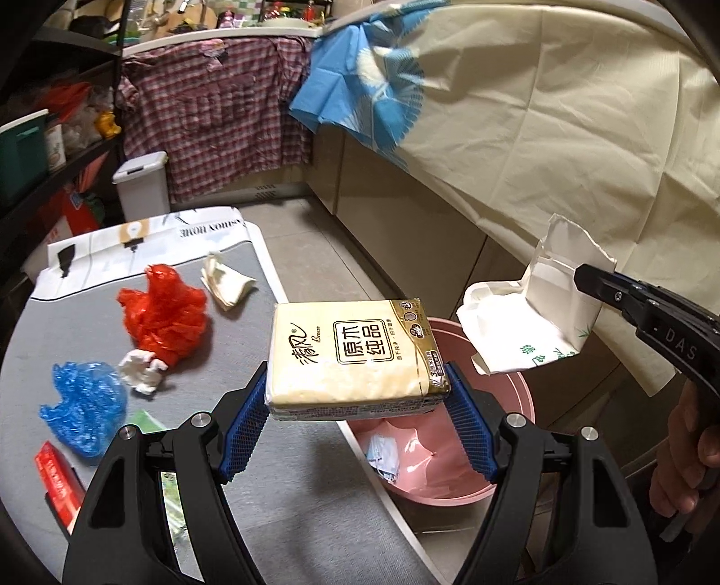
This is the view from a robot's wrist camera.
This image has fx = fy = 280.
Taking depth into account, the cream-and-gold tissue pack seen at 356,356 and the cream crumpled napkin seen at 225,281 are 23.3 centimetres apart.
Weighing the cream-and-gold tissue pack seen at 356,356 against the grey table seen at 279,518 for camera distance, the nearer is the cream-and-gold tissue pack.
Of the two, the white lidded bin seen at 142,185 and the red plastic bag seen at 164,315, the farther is the white lidded bin.
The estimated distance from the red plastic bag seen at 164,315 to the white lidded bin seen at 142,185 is 81.2 centimetres.
